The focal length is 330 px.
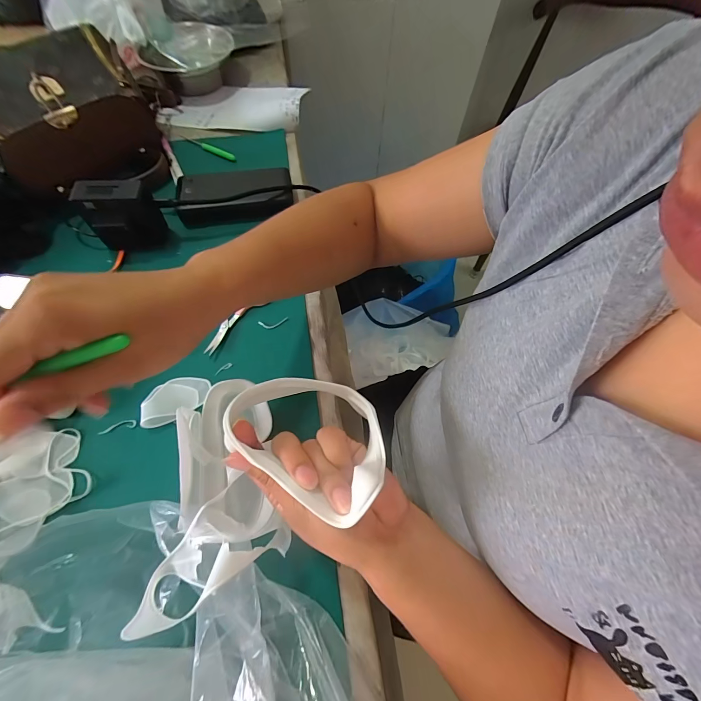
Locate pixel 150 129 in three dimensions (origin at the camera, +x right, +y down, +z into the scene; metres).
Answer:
(-0.289, -0.320, 0.471)

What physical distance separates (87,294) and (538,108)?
304mm

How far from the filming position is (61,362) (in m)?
0.166

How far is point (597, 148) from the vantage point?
0.193m

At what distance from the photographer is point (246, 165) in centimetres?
52.9

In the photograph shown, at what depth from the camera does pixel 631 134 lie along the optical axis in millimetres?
182

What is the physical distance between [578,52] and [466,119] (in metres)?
0.459

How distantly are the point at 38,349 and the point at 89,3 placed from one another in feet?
2.544

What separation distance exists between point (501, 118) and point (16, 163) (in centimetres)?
152.1

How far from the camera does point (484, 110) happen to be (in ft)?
3.943

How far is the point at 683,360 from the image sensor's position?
148mm

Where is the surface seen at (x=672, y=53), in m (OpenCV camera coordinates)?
(0.171, -0.158, 0.173)

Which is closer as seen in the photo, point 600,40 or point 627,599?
point 627,599

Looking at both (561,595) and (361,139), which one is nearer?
(561,595)

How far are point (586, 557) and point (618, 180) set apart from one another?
8.29 inches

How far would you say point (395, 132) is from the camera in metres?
1.121

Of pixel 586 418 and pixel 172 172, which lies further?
pixel 172 172

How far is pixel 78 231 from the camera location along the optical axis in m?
0.419

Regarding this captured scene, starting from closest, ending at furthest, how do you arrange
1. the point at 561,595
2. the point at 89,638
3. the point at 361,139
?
1. the point at 561,595
2. the point at 89,638
3. the point at 361,139

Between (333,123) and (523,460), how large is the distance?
1.081 meters

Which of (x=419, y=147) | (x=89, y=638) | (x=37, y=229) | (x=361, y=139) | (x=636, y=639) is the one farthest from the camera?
(x=419, y=147)

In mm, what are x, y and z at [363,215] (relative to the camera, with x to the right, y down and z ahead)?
(12, -129, 313)

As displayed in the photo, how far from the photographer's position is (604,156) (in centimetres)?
19.2
